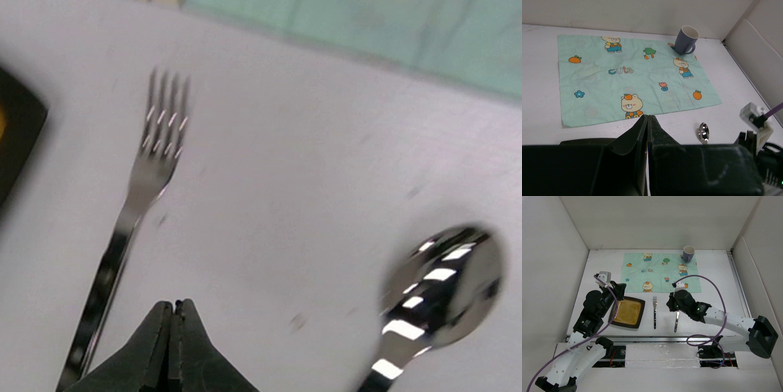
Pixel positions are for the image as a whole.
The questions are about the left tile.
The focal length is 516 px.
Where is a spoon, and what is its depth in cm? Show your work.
Pixel: (438, 288)
Edges: (390, 274), (448, 344)
Size in pixels = √((448 - 390)² + (344 - 274)²) = 91 px
Physical size ≈ 3.9 cm
Depth = focal length · physical size / size in pixels = 516 · 3.9 / 91 = 22.1 cm
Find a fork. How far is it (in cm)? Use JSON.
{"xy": [133, 223], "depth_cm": 28.2}
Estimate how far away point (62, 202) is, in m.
0.296
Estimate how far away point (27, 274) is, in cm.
30.1
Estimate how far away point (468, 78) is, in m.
0.235
